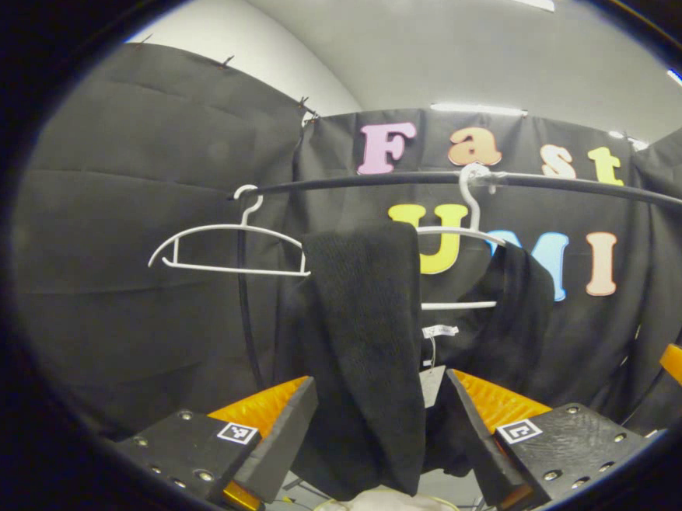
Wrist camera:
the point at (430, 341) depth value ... 11.3 inches
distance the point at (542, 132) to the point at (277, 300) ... 60.3 inches
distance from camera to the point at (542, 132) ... 27.1 inches
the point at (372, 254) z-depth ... 8.0 inches
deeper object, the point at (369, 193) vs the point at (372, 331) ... the point at (369, 193)
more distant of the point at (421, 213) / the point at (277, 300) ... the point at (277, 300)
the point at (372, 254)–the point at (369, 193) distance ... 38.1 inches
